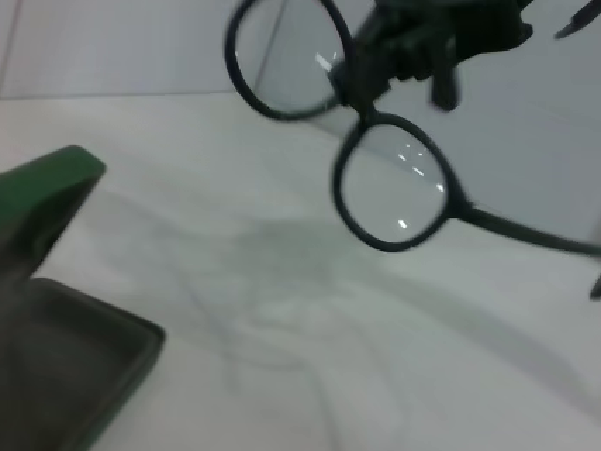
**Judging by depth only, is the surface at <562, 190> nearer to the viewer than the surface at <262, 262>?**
No

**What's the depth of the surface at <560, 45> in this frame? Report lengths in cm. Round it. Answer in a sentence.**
From the lens, the surface at <560, 45> is about 82 centimeters away.

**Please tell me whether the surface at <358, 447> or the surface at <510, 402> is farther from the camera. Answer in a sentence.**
Of the surface at <358, 447> and the surface at <510, 402>, the one farther from the camera is the surface at <510, 402>.

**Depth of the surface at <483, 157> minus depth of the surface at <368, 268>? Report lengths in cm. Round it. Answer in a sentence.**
Behind the surface at <368, 268>, at a greater camera distance, sits the surface at <483, 157>, by 28 centimeters.

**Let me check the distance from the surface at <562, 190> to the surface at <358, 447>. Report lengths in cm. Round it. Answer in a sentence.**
The distance from the surface at <562, 190> to the surface at <358, 447> is 53 centimeters.

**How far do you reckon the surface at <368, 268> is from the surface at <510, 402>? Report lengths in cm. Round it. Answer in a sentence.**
From the surface at <368, 268> to the surface at <510, 402> it is 15 centimeters.

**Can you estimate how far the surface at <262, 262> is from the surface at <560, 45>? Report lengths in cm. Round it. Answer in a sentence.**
The vector from the surface at <560, 45> to the surface at <262, 262> has a length of 44 centimeters.

